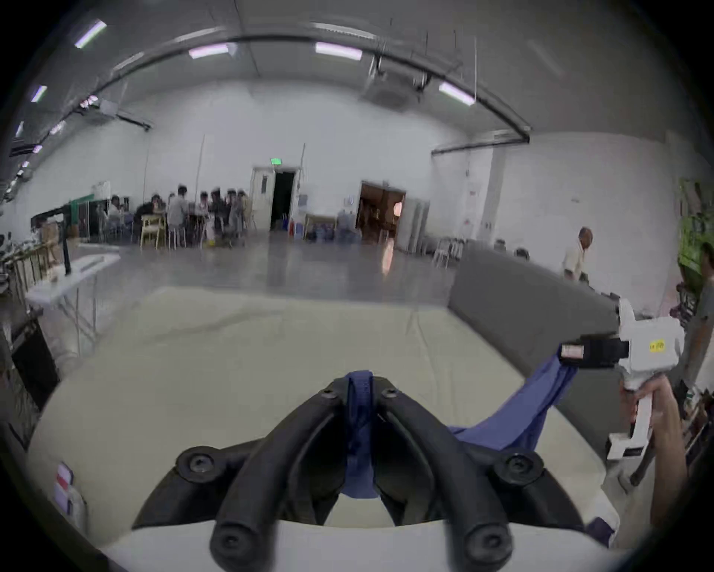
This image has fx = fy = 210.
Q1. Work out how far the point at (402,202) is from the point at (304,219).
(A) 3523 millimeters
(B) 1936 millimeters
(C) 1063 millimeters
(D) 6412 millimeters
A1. A

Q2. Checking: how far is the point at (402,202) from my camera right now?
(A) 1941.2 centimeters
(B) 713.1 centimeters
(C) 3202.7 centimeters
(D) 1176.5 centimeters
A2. B

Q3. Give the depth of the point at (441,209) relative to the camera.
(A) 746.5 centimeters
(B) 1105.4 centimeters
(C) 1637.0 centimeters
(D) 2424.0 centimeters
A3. A

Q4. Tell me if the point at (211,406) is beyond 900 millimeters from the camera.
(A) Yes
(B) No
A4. B

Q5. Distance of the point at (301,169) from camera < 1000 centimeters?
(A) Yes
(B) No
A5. A

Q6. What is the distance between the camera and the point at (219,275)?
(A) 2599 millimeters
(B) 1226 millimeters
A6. A

